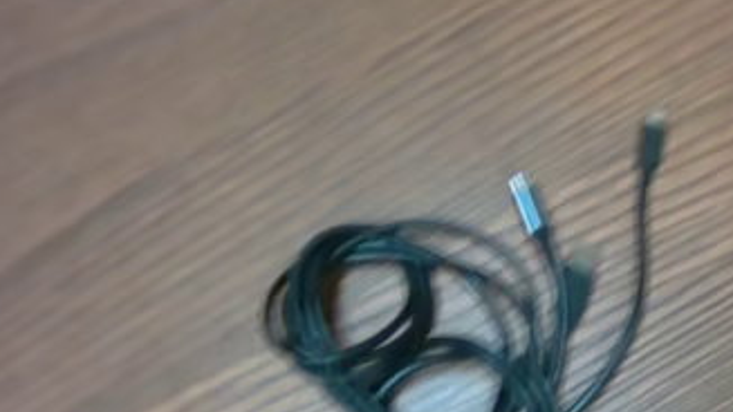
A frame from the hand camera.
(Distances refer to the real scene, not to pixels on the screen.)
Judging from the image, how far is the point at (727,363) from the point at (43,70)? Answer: ~40.3 centimetres.
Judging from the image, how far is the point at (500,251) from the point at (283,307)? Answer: ~10.5 centimetres.
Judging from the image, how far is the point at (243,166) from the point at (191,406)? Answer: ~12.5 centimetres.
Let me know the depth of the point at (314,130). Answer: ~39.9 centimetres.
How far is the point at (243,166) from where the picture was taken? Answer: ~40.1 centimetres.
